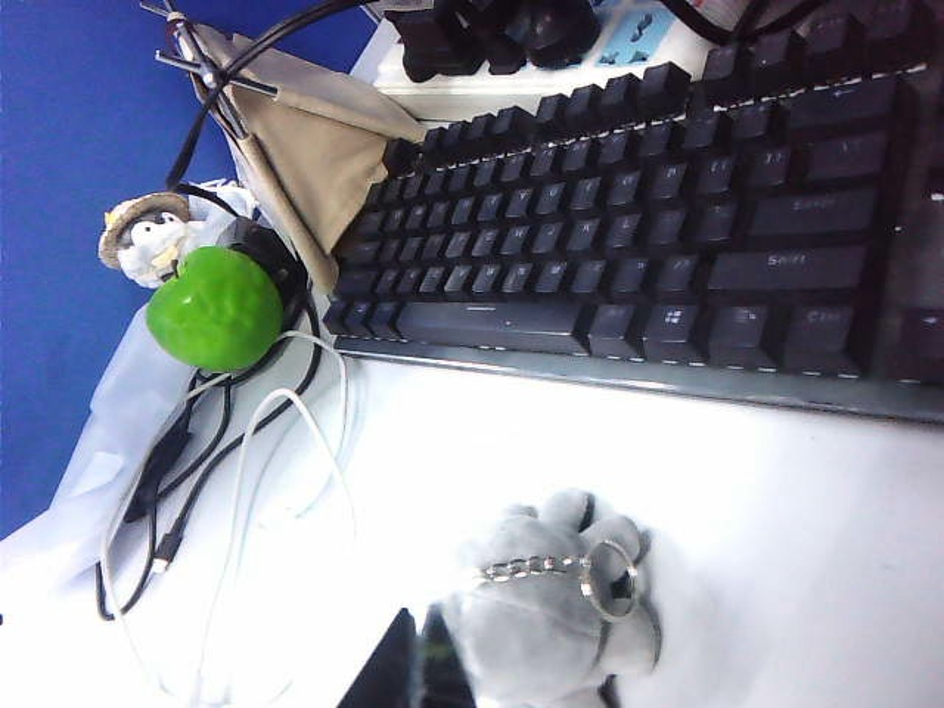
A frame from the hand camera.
> Lining up with the small plush at (552, 620) — what's the left/right and up/down move for the gripper? A rough figure will do. Say it as you would aloud.
right three centimetres, down nine centimetres
> How far should I advance the hand so its fingertips are level with the green apple? A rough figure will do. Say it as you would aloud.
thirty centimetres
> Please find the distance between the keyboard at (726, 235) and the gripper's fingertips. A rough figure will do. Say it as you would aloud.
seventeen centimetres
> From the jaws, how far left or right is the green apple? A rough figure will do. Say it as you would aloud.
left sixteen centimetres
